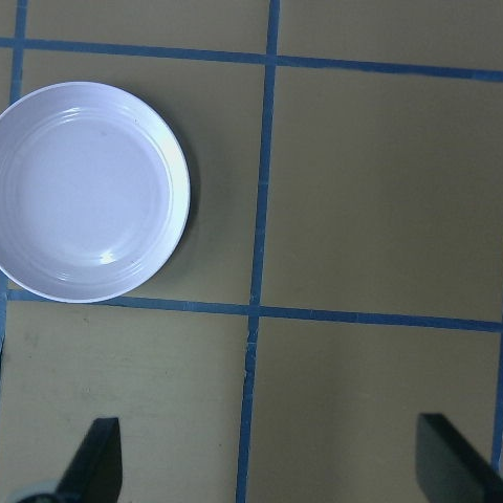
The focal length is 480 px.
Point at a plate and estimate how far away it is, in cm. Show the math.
Position in the image: (81, 178)
Opposite edges: (79, 82), (79, 302)
Size in the image = 302 - 82 = 220 px
Real size ~ 19.7 cm
Depth = focal length * real size / size in the image = 480 * 19.7 / 220 = 43.0 cm
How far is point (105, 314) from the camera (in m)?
0.46
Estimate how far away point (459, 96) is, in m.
0.46
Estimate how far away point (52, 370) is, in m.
0.46
